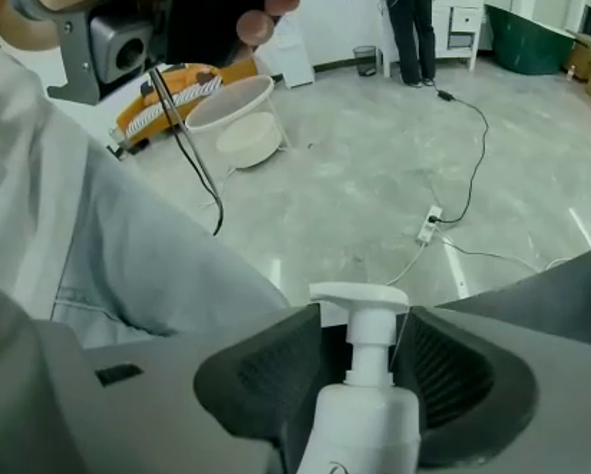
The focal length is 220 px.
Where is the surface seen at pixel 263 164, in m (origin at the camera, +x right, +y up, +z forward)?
(-0.254, 0.525, 1.591)

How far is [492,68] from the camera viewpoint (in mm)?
1274

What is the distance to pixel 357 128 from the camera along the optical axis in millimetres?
1437

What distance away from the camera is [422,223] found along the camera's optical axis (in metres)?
0.928

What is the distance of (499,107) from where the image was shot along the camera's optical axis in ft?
3.388

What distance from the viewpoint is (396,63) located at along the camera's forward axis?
1.640 metres

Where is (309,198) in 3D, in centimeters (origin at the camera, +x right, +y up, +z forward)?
(7.5, 22.1, 127.2)

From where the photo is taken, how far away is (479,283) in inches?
27.33

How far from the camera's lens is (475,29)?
97.8 centimetres

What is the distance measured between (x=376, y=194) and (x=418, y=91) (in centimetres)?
128.6

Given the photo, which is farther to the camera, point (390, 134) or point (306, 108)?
point (306, 108)

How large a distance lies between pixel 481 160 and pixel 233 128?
173.6cm

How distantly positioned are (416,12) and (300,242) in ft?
6.578

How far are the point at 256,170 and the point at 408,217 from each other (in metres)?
1.119

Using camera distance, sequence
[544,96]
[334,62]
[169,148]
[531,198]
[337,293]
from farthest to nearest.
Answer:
[169,148], [334,62], [544,96], [531,198], [337,293]

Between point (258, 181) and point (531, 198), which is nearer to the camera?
point (531, 198)

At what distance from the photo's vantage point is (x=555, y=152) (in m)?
0.689

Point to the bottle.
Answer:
[347, 445]
